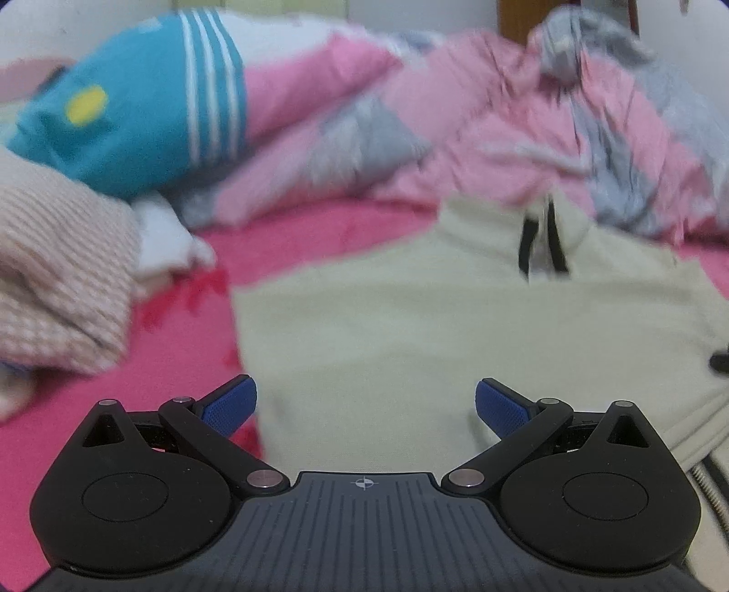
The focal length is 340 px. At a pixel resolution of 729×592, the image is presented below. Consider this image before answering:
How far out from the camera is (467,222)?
299mm

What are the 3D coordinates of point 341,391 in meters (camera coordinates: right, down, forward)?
(-0.012, 0.044, 0.164)

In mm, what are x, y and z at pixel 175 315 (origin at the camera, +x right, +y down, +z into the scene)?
(-152, 12, 242)

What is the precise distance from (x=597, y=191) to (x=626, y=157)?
0.088 meters

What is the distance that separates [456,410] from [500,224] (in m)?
0.198

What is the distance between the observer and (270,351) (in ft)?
0.608

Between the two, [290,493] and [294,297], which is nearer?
[290,493]

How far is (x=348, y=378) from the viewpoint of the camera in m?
0.170

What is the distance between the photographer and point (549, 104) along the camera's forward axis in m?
0.447

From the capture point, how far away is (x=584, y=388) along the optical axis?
0.160 meters

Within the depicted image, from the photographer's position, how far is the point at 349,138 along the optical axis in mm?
384

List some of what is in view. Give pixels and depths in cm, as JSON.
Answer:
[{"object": "teal pillow", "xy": [137, 105], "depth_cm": 28.4}]

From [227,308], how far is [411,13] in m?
2.323

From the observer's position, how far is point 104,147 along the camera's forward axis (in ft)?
0.912

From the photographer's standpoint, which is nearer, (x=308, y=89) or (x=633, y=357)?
(x=633, y=357)

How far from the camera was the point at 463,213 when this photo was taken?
1.002 ft

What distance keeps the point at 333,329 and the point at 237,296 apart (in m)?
0.077
